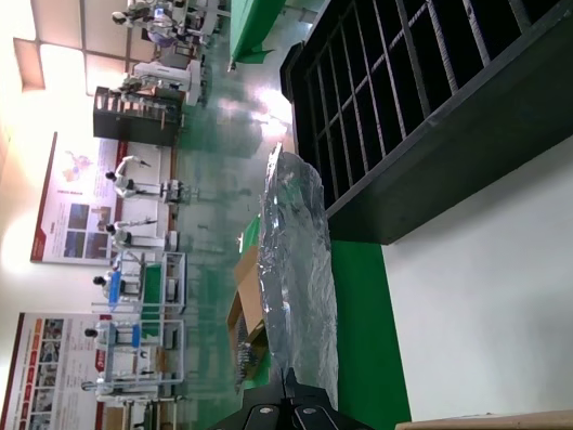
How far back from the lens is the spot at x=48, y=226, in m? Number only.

7.23

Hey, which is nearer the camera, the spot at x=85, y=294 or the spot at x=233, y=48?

spot at x=233, y=48

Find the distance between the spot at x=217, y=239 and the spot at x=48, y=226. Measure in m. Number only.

4.00

